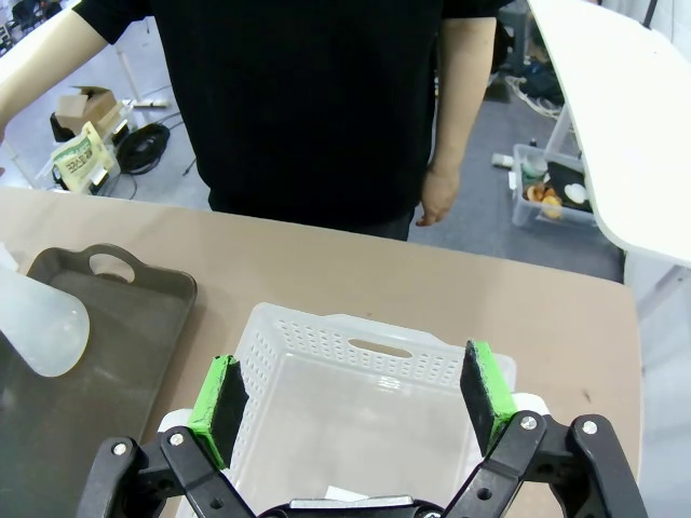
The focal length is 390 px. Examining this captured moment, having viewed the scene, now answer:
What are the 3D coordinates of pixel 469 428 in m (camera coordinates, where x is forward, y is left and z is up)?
(0.317, -0.110, -0.142)

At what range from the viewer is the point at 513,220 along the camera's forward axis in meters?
1.519

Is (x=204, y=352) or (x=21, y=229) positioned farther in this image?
(x=21, y=229)

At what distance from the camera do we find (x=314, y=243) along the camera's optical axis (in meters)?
0.434

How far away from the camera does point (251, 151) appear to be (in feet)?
1.531

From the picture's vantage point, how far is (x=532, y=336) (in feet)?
1.174

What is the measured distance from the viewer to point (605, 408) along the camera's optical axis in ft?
1.016

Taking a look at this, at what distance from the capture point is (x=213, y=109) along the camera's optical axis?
1.398 feet

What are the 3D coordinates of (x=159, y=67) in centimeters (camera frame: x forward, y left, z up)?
(241.2, 138.1, 149.5)

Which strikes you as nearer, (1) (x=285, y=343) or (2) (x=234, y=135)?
(1) (x=285, y=343)

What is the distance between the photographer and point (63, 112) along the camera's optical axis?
63.21 inches

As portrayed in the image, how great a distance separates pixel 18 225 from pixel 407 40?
0.656m

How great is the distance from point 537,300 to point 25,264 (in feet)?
2.260

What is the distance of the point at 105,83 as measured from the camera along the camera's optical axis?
244.4cm

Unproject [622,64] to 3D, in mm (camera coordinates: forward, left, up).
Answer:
(670, -660, 487)

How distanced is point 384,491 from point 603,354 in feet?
0.849

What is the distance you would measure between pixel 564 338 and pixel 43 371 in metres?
0.555

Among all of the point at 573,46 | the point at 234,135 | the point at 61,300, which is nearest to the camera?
the point at 61,300

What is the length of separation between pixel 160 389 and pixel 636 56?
1215 millimetres

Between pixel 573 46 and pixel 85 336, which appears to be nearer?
pixel 85 336

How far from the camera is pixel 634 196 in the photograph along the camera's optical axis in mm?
446

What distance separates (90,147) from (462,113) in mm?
1786

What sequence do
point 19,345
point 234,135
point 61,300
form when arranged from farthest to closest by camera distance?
point 234,135 > point 61,300 > point 19,345
